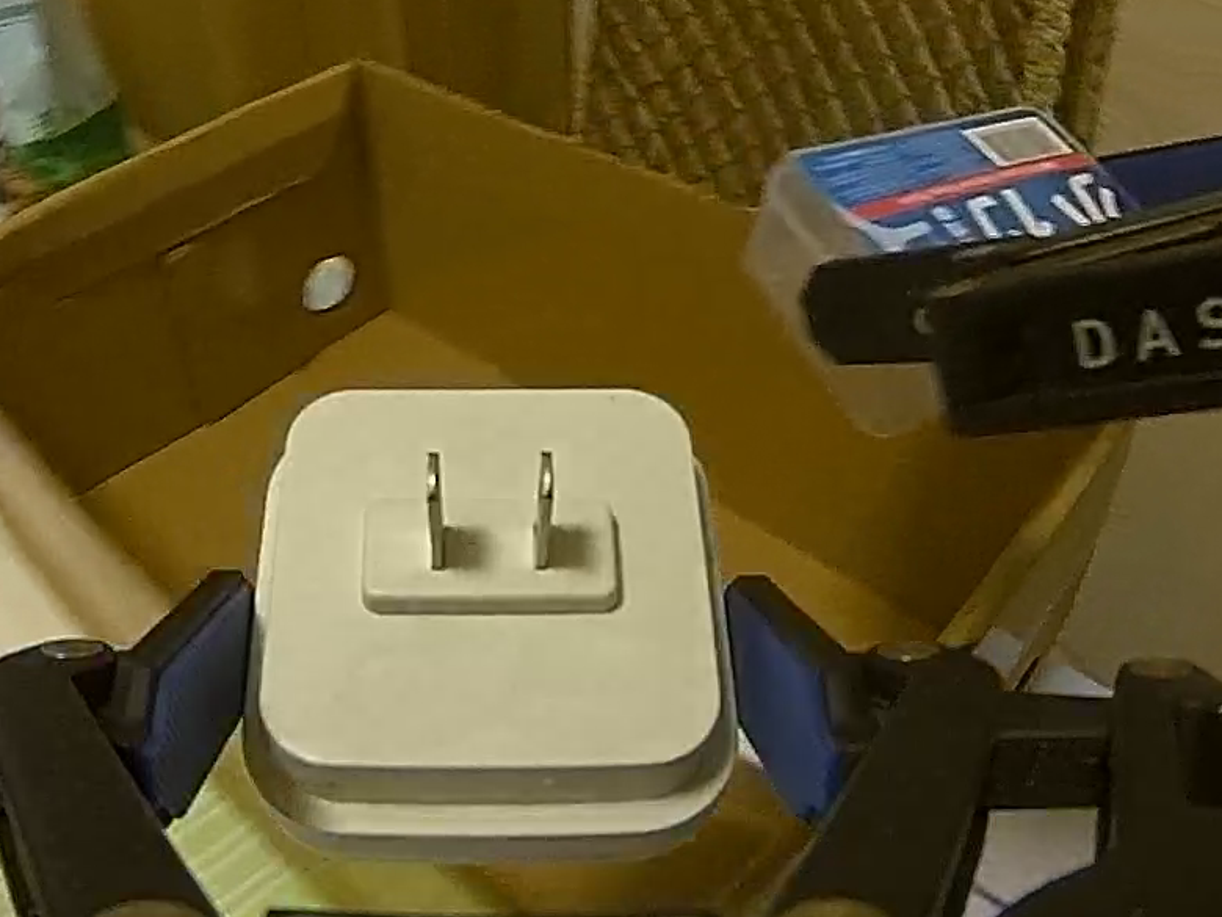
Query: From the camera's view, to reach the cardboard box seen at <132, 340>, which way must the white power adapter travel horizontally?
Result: left
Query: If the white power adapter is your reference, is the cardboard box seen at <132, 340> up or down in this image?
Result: up
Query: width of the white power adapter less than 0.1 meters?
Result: yes
